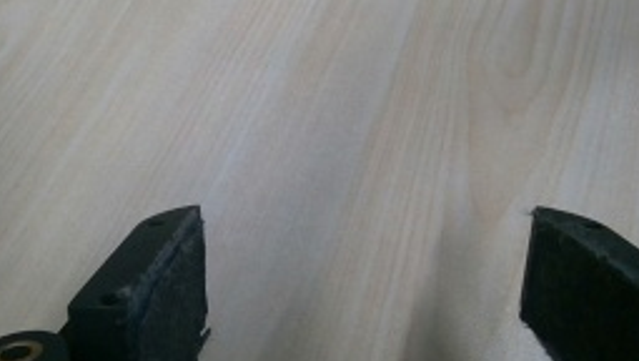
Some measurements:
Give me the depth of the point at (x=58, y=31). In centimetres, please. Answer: 18.1
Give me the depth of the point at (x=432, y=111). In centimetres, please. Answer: 16.2
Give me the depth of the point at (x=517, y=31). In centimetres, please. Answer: 17.8
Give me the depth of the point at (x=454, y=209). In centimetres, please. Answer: 14.5
